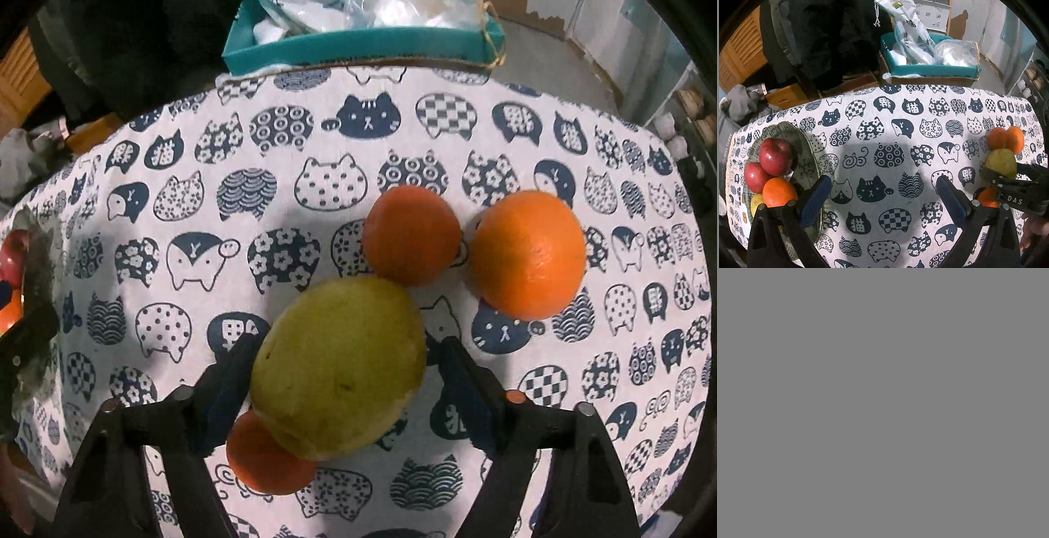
sensor-to-surface at 869,125 distance ... 19 centimetres
camera range to the teal box @ 929,68 ... 31 centimetres
the surface at 954,138 camera range ... 19 centimetres
the surface at 906,42 camera depth ... 32 centimetres
the surface at 825,110 range from camera ... 22 centimetres
the surface at 789,69 camera range ... 34 centimetres
viewer distance to the surface at 929,199 ... 15 centimetres
